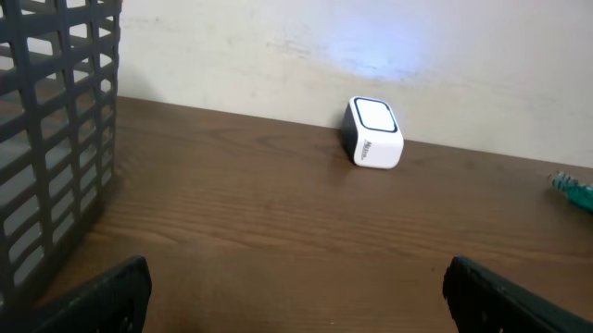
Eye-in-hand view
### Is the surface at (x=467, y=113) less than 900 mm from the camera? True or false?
true

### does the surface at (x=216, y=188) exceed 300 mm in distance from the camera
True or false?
true

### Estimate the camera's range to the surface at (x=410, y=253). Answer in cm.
about 36.4 cm

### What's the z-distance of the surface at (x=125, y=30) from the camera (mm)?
about 492 mm

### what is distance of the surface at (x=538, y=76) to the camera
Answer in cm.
about 62.1 cm

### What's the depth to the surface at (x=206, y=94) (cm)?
about 56.3 cm

